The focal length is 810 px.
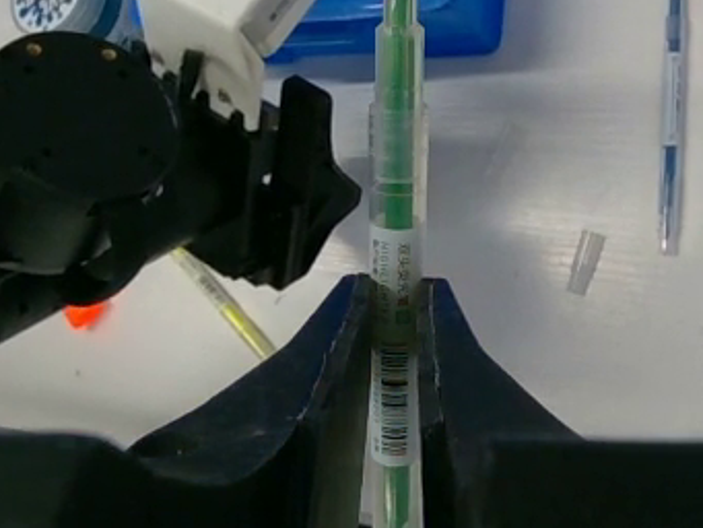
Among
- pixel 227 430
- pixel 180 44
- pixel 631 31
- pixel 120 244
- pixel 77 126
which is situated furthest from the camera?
pixel 631 31

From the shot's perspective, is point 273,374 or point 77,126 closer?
point 273,374

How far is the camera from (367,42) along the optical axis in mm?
447

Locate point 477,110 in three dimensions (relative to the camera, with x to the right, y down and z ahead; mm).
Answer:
(70, -86, 442)

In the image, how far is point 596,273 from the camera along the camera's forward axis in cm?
40.3

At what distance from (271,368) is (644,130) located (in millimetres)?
346

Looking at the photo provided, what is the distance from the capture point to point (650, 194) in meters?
0.394

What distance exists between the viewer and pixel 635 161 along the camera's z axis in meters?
0.398

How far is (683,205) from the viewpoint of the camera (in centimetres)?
38.5

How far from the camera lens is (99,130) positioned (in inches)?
9.29

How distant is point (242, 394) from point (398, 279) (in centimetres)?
4.7

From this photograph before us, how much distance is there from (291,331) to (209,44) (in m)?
0.223

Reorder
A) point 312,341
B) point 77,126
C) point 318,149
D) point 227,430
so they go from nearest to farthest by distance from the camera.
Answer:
point 227,430
point 312,341
point 77,126
point 318,149

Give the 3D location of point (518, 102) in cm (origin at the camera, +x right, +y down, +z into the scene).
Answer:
(9.1, -8.8, 43.1)

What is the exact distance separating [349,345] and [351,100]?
0.388m

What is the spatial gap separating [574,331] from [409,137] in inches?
11.75

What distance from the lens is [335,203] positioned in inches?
15.83

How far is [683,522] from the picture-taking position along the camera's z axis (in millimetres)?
31

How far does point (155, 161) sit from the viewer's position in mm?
242

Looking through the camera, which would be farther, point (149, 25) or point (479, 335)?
point (479, 335)

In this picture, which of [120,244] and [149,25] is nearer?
[120,244]

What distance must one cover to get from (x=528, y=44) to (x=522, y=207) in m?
0.091

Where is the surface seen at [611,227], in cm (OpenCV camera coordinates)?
(13.2, -1.8, 40.2)
